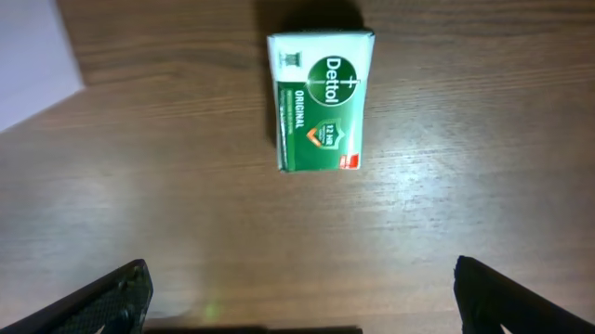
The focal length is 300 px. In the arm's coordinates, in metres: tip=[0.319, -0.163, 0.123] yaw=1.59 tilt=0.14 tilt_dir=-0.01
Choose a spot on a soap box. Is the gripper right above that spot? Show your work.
Soap box: pixel (322, 104)
Where the gripper would land: (296, 133)
Error right in the image ~ 0.014 m
Error up in the image ~ 0.019 m
Image right, in the arm's axes = (cos(yaw), sin(yaw)) = (cos(1.59), sin(1.59)) = (-0.019, 1.000)
Image up, in the arm's axes = (-sin(yaw), cos(yaw)) = (-1.000, -0.019)
Move = error right * image right + error up * image up = 0.014 * (-0.019, 1.000) + 0.019 * (-1.000, -0.019) = (-0.019, 0.014) m
Goal = tip + move = (0.319, -0.163) + (-0.019, 0.014) = (0.300, -0.149) m
Distance to move = sqrt((-0.019)**2 + 0.014**2) = 0.024 m
Lined up (within 0.02 m)? 0.024 >= 0.02, so no
